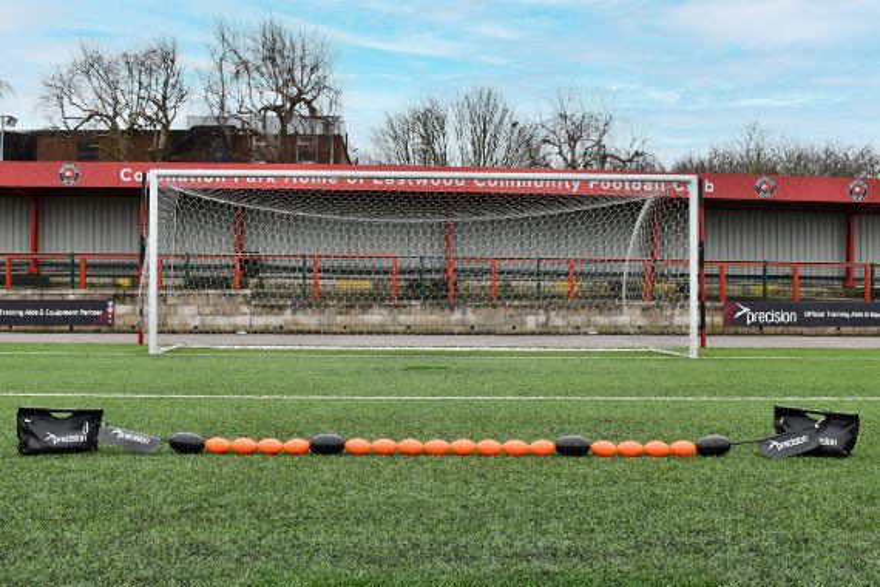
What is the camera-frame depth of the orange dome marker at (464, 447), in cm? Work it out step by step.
Edge pixels: (450, 446), (476, 446)
True size across the view ≈ 14.8 cm
Size in the image = 476 − 450 = 26 px
Focal length ≈ 780 px
Depth = focal length × true size ÷ size in the image = 780 × 14.8 ÷ 26 = 444.0 cm
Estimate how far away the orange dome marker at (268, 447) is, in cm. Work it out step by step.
Edge pixels: (256, 446), (283, 446)
True size across the view ≈ 15.0 cm
Size in the image = 283 − 256 = 27 px
Depth = focal length × true size ÷ size in the image = 780 × 15.0 ÷ 27 = 433.3 cm
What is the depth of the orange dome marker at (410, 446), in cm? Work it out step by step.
Edge pixels: (397, 446), (423, 446)
True size across the view ≈ 14.8 cm
Size in the image = 423 − 397 = 26 px
Depth = focal length × true size ÷ size in the image = 780 × 14.8 ÷ 26 = 444.0 cm
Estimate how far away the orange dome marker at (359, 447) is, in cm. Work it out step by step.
Edge pixels: (344, 446), (371, 446)
True size across the view ≈ 15.0 cm
Size in the image = 371 − 344 = 27 px
Depth = focal length × true size ÷ size in the image = 780 × 15.0 ÷ 27 = 433.3 cm
